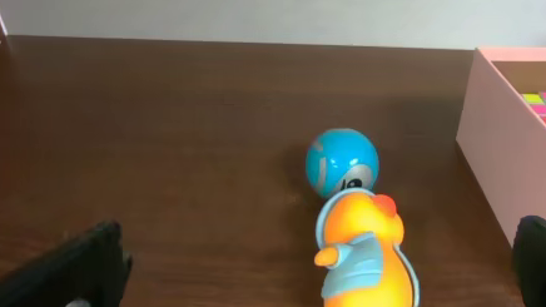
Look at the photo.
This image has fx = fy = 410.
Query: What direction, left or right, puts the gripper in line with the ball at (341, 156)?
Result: right
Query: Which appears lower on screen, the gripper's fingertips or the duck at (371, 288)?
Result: the duck at (371, 288)
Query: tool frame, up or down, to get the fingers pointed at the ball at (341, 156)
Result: down
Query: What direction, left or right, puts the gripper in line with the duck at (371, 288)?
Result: right
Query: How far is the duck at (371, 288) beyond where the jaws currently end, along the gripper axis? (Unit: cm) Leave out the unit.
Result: 8.2
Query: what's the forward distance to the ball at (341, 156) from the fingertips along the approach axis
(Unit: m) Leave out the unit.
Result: 0.191
